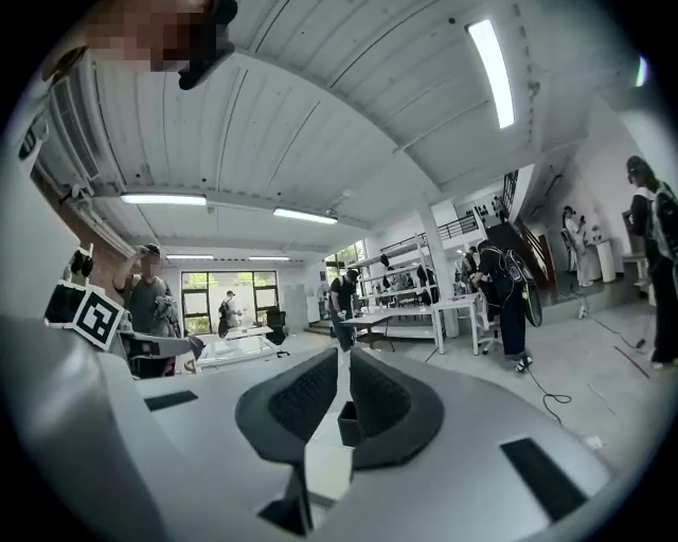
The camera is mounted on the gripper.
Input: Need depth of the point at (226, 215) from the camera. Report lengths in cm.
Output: 251.8 cm
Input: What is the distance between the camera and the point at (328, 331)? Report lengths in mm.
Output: 4525 mm
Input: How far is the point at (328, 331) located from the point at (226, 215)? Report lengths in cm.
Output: 391.1 cm
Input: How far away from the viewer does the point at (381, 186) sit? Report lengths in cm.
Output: 267.4 cm
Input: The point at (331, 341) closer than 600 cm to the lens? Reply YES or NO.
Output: YES
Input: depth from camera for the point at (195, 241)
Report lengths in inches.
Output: 113.5 in
